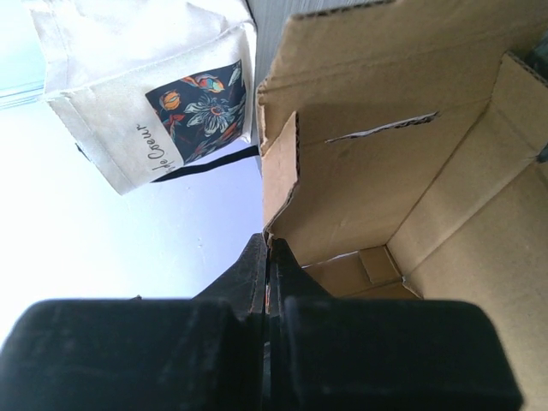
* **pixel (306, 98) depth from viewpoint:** 9.4cm
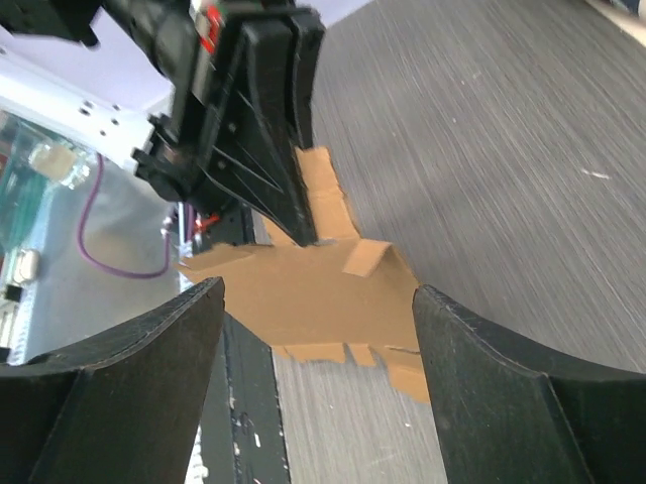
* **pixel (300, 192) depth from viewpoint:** 22.3cm
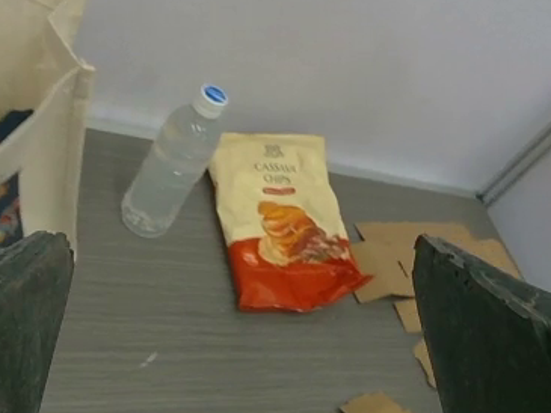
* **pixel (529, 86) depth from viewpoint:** 96.0cm
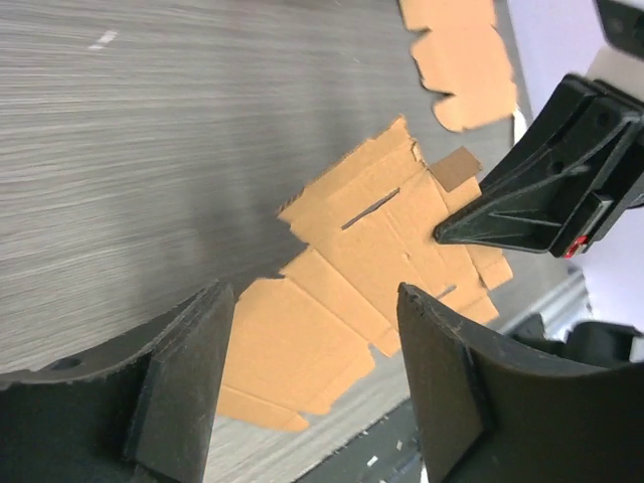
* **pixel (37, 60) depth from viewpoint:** 25.4cm
